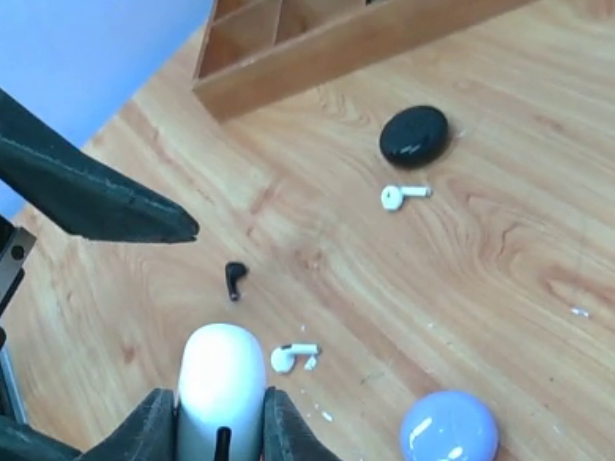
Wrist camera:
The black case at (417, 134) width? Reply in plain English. About 4.8 cm across.
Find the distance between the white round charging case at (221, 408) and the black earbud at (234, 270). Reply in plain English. They're about 34.7 cm apart.
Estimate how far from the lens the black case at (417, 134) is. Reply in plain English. I'd say 42.3 cm.
